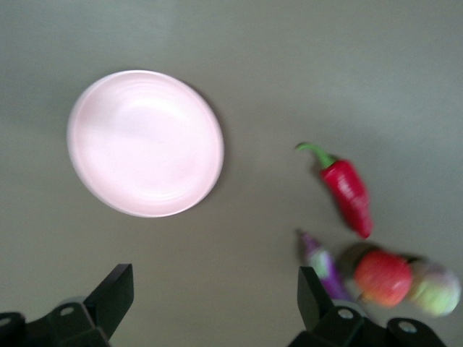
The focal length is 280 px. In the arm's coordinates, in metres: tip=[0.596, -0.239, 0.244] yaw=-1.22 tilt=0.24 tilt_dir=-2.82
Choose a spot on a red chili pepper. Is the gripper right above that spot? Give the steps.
Red chili pepper: at (340, 175)
Spot straight below the gripper: (227, 164)
Offset right in the picture: about 0.151 m
Offset up in the picture: about -0.009 m
Picture right, in the arm's axes = (cos(yaw), sin(yaw)) = (cos(-1.22), sin(-1.22)) = (0.344, -0.939)
Picture up, in the arm's axes = (-sin(yaw), cos(yaw)) = (0.939, 0.344)
Move = offset right * picture right + offset up * picture up = 0.151 * (0.344, -0.939) + (-0.009) * (0.939, 0.344) = (0.043, -0.145) m
Goal = tip + move = (0.596, -0.239) + (0.043, -0.145) = (0.639, -0.384) m
Length of the move = sqrt(0.043^2 + (-0.145)^2) = 0.151 m
Lined up (within 0.02 m)? 0.151 >= 0.02, so no
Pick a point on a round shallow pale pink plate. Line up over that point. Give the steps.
Round shallow pale pink plate: at (145, 140)
Spot straight below the gripper: (227, 164)
Offset right in the picture: about -0.110 m
Offset up in the picture: about 0.037 m
Picture right, in the arm's axes = (cos(yaw), sin(yaw)) = (cos(-1.22), sin(-1.22)) = (0.344, -0.939)
Picture up, in the arm's axes = (-sin(yaw), cos(yaw)) = (0.939, 0.344)
Move = offset right * picture right + offset up * picture up = -0.110 * (0.344, -0.939) + 0.037 * (0.939, 0.344) = (-0.003, 0.116) m
Goal = tip + move = (0.596, -0.239) + (-0.003, 0.116) = (0.593, -0.123) m
Length of the move = sqrt((-0.003)^2 + 0.116^2) = 0.116 m
Already lined up (within 0.02 m)? 0.116 >= 0.02, so no
